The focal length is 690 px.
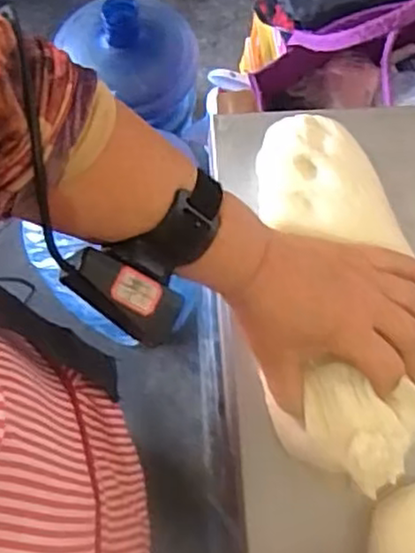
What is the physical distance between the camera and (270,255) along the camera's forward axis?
436 millimetres

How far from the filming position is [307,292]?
434 millimetres

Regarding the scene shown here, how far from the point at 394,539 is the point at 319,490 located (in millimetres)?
177

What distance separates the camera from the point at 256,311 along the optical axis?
0.432 m

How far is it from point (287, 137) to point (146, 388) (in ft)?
2.943

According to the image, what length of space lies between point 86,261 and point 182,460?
941 millimetres

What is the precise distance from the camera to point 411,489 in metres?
0.472

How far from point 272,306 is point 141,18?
0.722 meters

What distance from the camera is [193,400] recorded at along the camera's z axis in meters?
1.283

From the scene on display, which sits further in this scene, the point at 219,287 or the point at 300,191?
the point at 300,191

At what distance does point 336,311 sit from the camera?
434 millimetres

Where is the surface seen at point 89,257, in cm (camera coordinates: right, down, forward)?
(-6.7, -1.2, 39.3)

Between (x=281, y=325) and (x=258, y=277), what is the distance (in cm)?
3.1

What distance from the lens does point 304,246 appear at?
1.501ft

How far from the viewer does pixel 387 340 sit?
442mm

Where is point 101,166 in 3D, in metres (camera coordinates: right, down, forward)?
(-0.057, -0.060, 0.365)

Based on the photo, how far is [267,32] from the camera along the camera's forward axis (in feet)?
4.009

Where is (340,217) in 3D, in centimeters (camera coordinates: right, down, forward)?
(8.9, -4.2, 47.7)

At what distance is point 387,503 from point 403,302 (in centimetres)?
12.3
